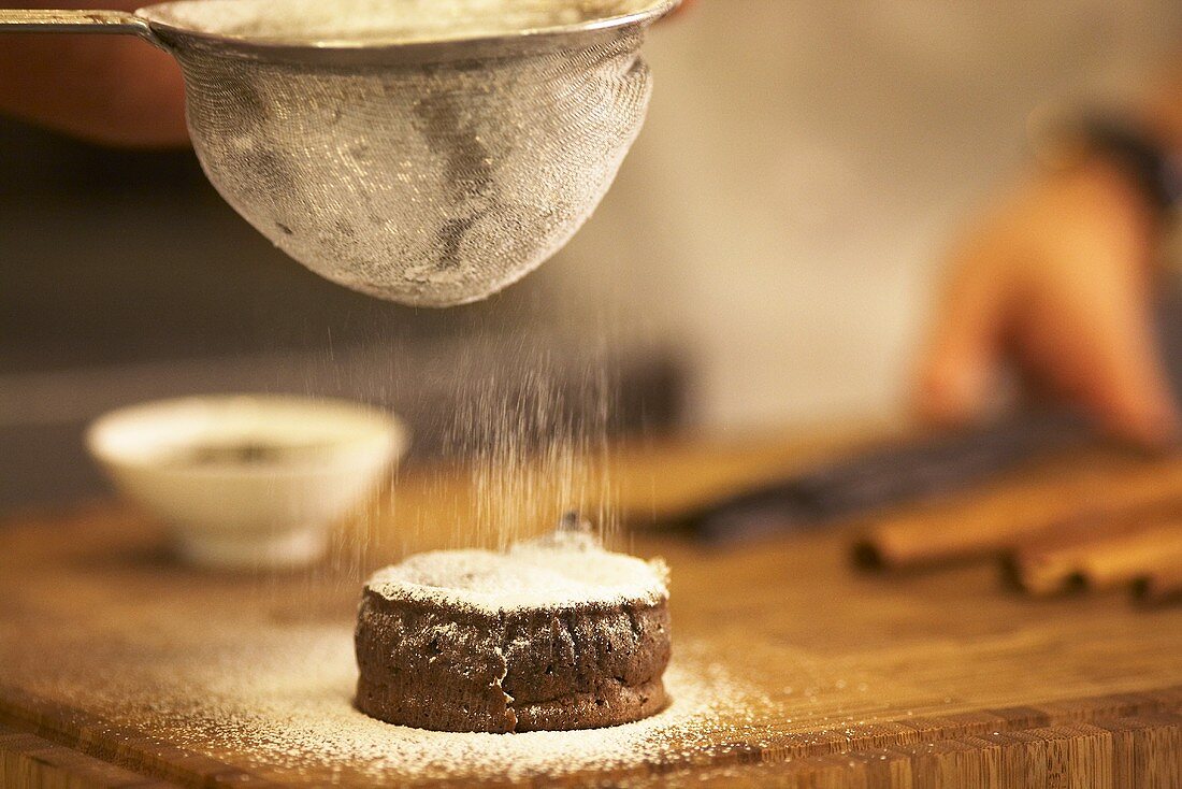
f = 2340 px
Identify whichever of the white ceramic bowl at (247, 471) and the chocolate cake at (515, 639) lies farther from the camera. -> The white ceramic bowl.
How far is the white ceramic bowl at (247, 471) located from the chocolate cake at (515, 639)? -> 16.3cm.
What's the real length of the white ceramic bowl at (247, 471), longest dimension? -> 8.6cm.
